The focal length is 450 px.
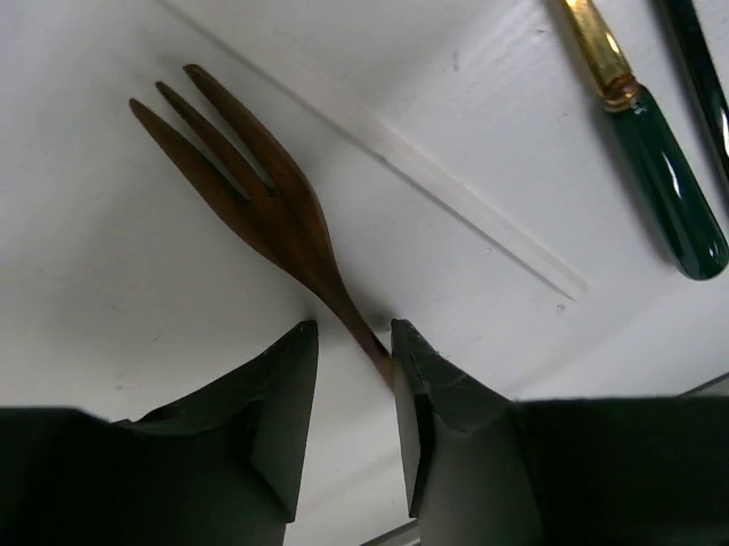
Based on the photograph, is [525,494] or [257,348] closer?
[525,494]

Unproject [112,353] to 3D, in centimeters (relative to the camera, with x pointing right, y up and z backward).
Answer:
(-8.4, -2.4, -14.4)

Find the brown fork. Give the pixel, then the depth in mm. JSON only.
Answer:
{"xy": [268, 205], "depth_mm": 110}

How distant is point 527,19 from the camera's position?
0.094m

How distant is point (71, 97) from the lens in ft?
0.299

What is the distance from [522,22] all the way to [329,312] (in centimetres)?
9.5

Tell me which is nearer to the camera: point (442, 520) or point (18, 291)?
point (442, 520)

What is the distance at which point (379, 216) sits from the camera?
0.123 meters

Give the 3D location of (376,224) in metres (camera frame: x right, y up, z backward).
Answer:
(0.002, 0.015, -0.124)

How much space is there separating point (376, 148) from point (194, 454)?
0.081 metres

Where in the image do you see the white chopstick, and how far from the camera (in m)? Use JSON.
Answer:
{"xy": [467, 205], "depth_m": 0.124}

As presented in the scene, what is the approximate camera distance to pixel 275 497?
89mm

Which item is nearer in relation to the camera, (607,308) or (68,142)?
(68,142)

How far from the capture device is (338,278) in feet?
0.432

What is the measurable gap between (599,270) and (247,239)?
0.115 meters

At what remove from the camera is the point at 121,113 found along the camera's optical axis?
95 millimetres

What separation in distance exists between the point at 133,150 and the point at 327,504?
0.722ft

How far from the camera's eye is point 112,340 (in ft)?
0.461

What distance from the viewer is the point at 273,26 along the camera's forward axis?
0.288ft
